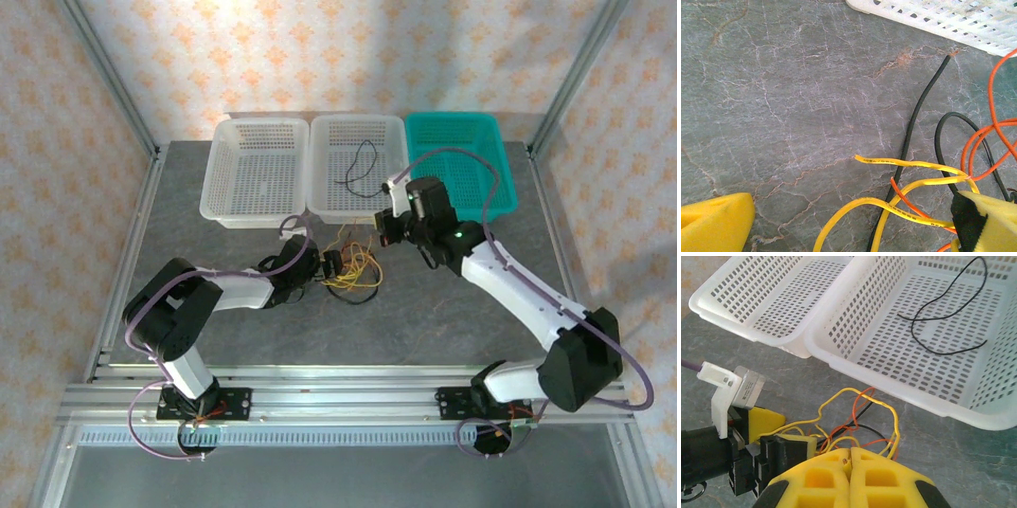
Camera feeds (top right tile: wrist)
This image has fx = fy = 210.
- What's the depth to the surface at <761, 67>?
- The surface at <761, 67> sits about 114 millimetres away.
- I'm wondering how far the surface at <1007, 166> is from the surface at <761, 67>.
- Roughly 211 millimetres in a straight line.
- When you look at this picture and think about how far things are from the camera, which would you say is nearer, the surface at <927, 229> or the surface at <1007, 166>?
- The surface at <927, 229> is nearer.
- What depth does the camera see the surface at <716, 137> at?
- Roughly 97 millimetres from the viewpoint.
